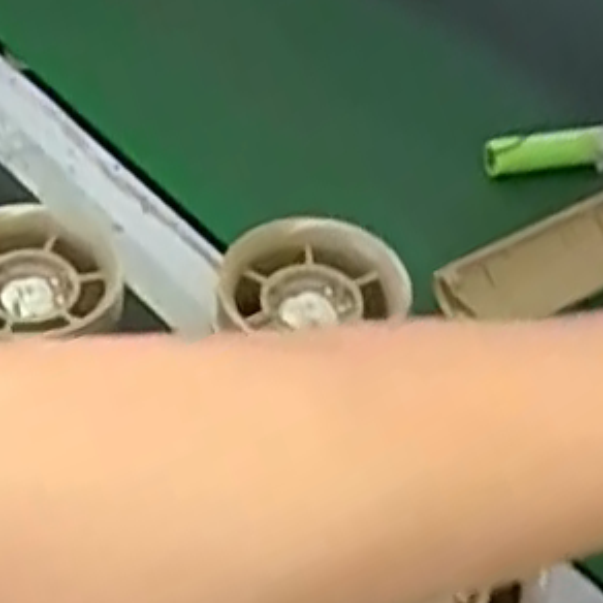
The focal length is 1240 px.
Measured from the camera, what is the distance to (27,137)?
1.597ft

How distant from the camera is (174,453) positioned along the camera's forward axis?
0.688ft

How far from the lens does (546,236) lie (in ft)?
1.47

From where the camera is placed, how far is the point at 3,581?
7.76 inches

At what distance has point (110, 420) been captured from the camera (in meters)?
0.20

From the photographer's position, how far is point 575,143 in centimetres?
51.0

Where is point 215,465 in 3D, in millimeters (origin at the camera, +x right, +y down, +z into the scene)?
(-15, 28, 213)

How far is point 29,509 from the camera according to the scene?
0.649 feet

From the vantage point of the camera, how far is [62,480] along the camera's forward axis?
0.657 ft

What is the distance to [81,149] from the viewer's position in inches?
18.73
